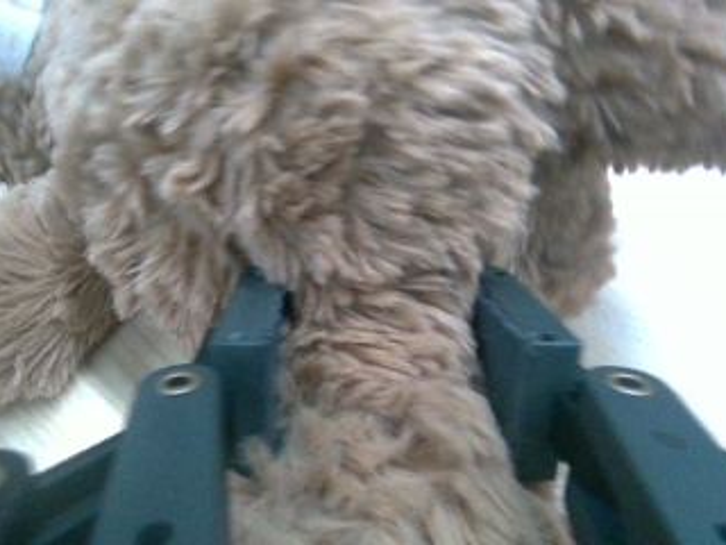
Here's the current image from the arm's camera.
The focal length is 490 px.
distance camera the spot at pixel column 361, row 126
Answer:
8.0 centimetres.
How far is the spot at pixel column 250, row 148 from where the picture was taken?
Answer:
8.1 centimetres.
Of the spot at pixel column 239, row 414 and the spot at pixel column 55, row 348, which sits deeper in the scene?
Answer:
The spot at pixel column 55, row 348.
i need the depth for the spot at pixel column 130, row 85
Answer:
8.4 centimetres.
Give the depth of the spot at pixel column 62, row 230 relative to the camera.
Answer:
12.2 centimetres.
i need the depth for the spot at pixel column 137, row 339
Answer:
14.5 centimetres.
